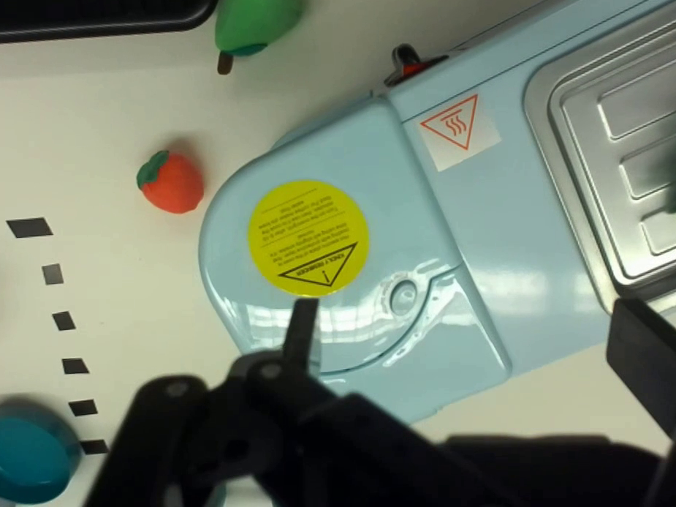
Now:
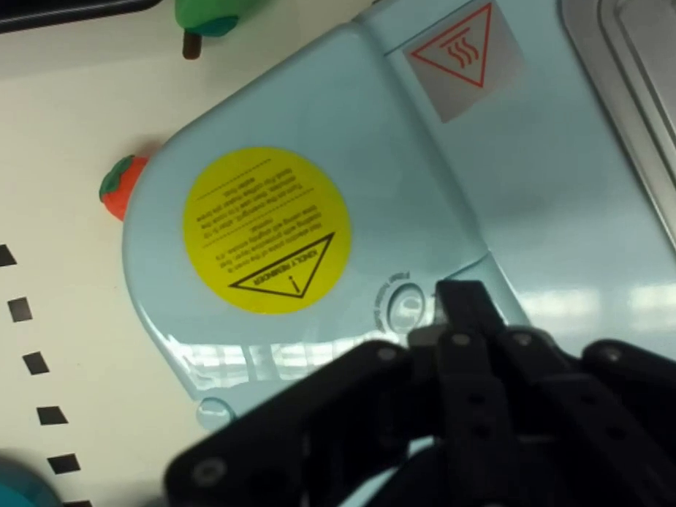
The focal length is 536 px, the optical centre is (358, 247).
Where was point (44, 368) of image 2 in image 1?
[72, 325]
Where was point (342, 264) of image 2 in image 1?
[361, 264]
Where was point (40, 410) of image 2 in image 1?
[65, 361]
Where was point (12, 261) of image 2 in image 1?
[49, 232]
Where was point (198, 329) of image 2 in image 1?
[253, 304]
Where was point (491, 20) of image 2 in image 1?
[476, 105]
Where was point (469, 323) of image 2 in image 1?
on the gripper
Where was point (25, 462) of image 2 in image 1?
[48, 405]
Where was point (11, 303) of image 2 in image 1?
[45, 268]
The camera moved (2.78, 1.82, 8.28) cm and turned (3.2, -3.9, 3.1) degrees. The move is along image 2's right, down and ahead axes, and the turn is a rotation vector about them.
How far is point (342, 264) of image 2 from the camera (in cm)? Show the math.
Match in image 1: (361, 264)
Lens distortion: small
Corrected for the turn = (361, 264) rotated by (-3.2, 3.9, -3.1) degrees = (399, 293)
Parallax in x = 399 - 342 = 57 px
Pixels from centre = 399 - 358 = 41 px
Depth = (focal length · move right - pixels from centre · move ahead) / parallax = (536 · 2.78 - 41 · 8.28) / 57 = (1490.08 - 339.48) / 57 = 1150.6 / 57 = 20.2 cm
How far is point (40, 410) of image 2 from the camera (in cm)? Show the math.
Match in image 1: (65, 361)
Lens distortion: small
Corrected for the turn = (65, 361) rotated by (-3.2, 3.9, -3.1) degrees = (114, 403)
Parallax in x = 114 - 40 = 74 px
Pixels from centre = 114 - 358 = -244 px
Depth = (focal length · move right - pixels from centre · move ahead) / parallax = (536 · 2.78 - (-244) · 8.28) / 74 = (1490.08 - (-2020.32)) / 74 = 3510.4 / 74 = 47.4 cm
